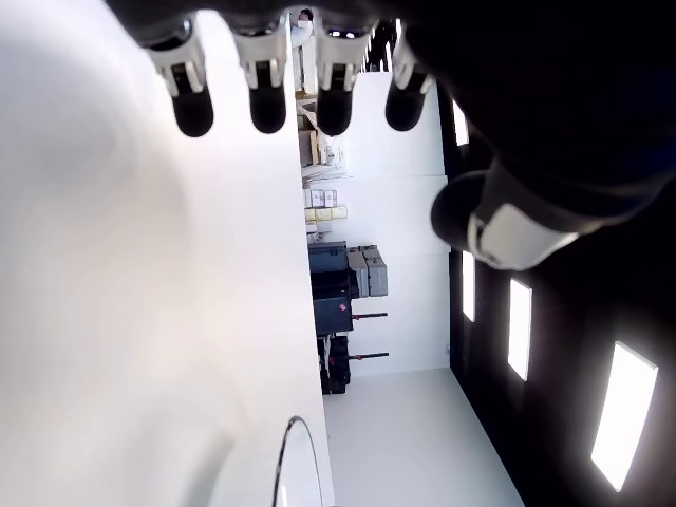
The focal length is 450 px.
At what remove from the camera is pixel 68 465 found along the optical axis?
0.079m

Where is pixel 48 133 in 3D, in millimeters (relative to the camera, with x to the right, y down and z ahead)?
(-68, -29, 82)

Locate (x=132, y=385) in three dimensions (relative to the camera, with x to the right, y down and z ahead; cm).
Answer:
(-6.2, 4.0, 11.9)

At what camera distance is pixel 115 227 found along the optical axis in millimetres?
116

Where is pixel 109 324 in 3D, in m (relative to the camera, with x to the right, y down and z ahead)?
(-0.063, 0.019, 0.110)

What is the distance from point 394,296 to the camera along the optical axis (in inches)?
165.42

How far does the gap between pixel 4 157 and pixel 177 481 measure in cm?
12.7

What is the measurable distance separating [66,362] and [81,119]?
6.2 cm

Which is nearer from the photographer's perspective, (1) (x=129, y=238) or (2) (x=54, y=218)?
(2) (x=54, y=218)

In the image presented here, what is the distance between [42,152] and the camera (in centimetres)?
8.1

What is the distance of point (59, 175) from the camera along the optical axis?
0.291ft

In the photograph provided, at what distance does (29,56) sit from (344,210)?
4018 mm

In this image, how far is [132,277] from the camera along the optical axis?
12.6cm

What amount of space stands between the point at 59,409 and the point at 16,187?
5.2 centimetres

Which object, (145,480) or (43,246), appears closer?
(43,246)

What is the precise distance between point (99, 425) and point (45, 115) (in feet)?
0.263

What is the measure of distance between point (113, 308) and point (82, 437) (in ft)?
0.131

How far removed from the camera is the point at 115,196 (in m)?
0.116

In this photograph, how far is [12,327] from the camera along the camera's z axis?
6.9 cm

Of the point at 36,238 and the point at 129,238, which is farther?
the point at 129,238

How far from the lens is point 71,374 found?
8.9 cm
